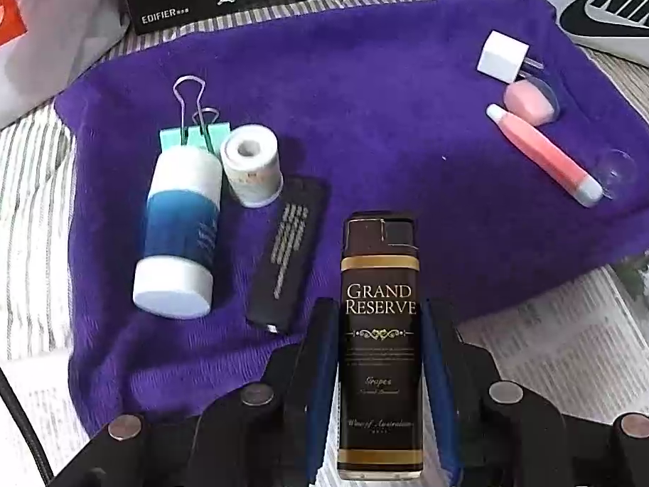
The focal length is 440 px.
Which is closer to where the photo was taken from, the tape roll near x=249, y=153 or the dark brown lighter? dark brown lighter
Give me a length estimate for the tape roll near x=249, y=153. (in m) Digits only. 0.042
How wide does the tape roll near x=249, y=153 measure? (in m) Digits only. 0.027
